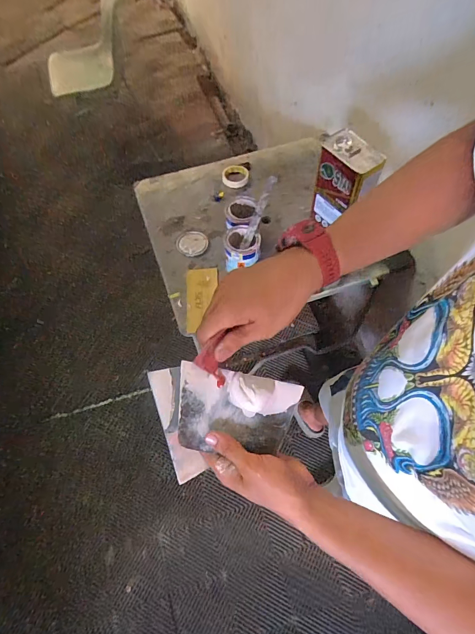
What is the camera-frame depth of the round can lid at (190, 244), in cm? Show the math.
Opposite edges: (176, 244), (209, 244)
True size parallel to the image plane ≈ 10.8 cm
Size in the image = 209 - 176 = 33 px
Focal length ≈ 340 px
Depth = focal length * true size / size in the image = 340 * 10.8 / 33 = 111.3 cm
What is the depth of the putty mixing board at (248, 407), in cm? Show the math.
Opposite edges: (178, 399), (300, 399)
True size parallel to the image plane ≈ 14.1 cm
Size in the image = 300 - 178 = 122 px
Depth = focal length * true size / size in the image = 340 * 14.1 / 122 = 39.3 cm
